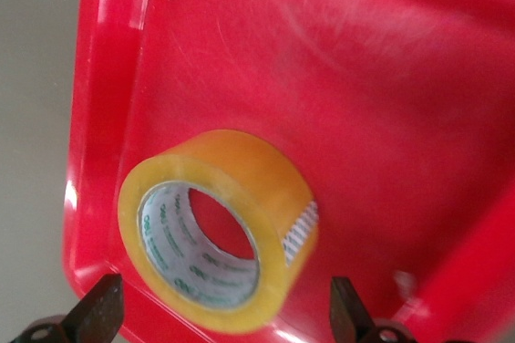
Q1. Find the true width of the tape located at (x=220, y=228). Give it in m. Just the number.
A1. 0.109

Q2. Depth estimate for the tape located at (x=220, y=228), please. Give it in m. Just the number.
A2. 0.249

